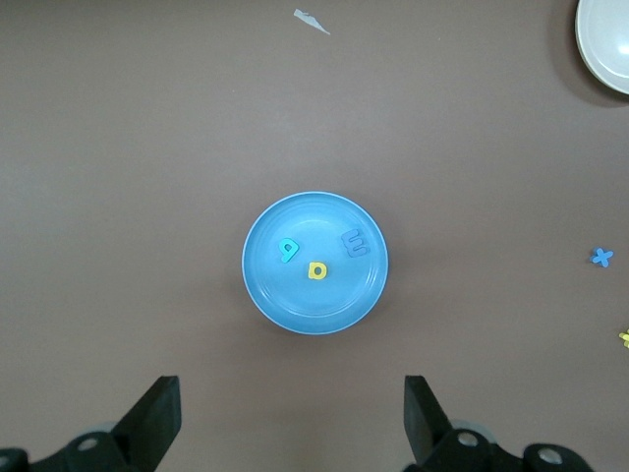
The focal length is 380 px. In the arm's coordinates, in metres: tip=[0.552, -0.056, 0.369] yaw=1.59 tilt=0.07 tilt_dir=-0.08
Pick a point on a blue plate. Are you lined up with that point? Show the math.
Blue plate: at (315, 260)
Going straight down, the gripper lands at: (312, 242)
Error right in the picture ≈ 0.005 m
Error up in the picture ≈ -0.025 m
Picture right, in the arm's axes = (cos(yaw), sin(yaw)) = (cos(1.59), sin(1.59)) = (-0.019, 1.000)
Picture up, in the arm's axes = (-sin(yaw), cos(yaw)) = (-1.000, -0.019)
Move = error right × picture right + error up × picture up = 0.005 × (-0.019, 1.000) + (-0.025) × (-1.000, -0.019) = (0.025, 0.005) m
Goal = tip + move = (0.552, -0.056) + (0.025, 0.005) = (0.577, -0.051) m
Length of the move = √(0.025² + 0.005²) = 0.025 m
Lined up (within 0.02 m)? 0.025 ≥ 0.02, so no
